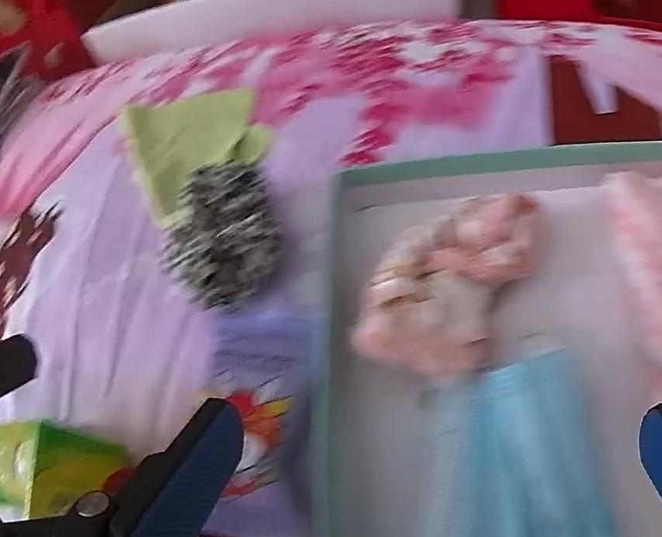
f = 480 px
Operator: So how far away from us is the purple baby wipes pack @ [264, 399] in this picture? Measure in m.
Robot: It's 0.190 m away.
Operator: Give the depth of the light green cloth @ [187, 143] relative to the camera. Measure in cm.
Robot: That's 33.0 cm.
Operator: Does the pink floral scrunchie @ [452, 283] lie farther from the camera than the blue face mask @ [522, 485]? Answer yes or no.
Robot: yes
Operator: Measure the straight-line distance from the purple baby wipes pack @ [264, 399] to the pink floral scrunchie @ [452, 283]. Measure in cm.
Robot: Roughly 9.1 cm.
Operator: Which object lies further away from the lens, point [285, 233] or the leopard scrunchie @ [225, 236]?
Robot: That would be point [285, 233].
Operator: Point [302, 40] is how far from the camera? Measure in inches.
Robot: Roughly 14.9 in.
